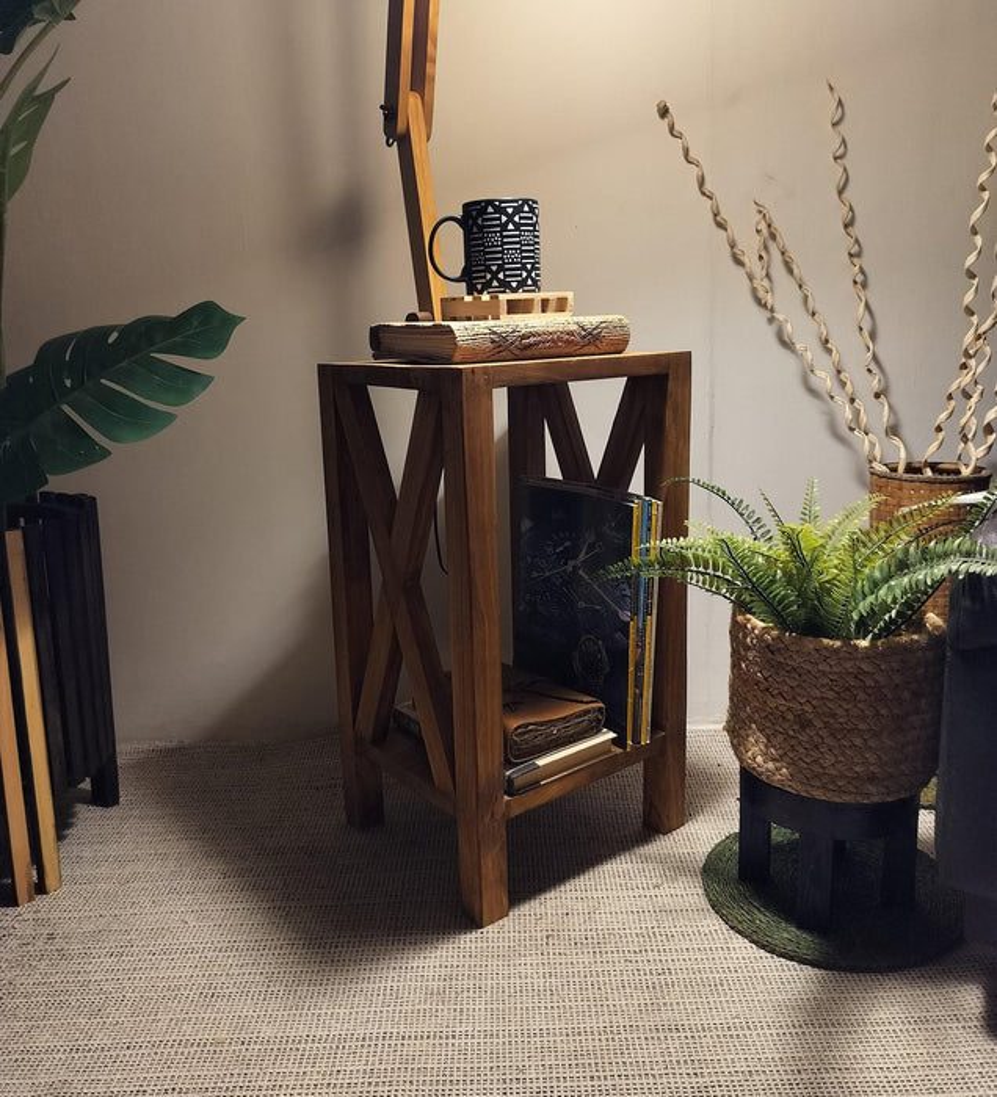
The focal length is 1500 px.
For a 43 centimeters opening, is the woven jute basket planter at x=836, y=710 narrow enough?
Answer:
Yes.
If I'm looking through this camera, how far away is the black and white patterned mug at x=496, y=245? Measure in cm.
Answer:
Approximately 152.0 centimeters.
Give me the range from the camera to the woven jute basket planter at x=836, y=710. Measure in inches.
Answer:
Approximately 55.6 inches.
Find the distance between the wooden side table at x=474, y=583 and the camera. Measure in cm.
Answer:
Approximately 143.4 centimeters.
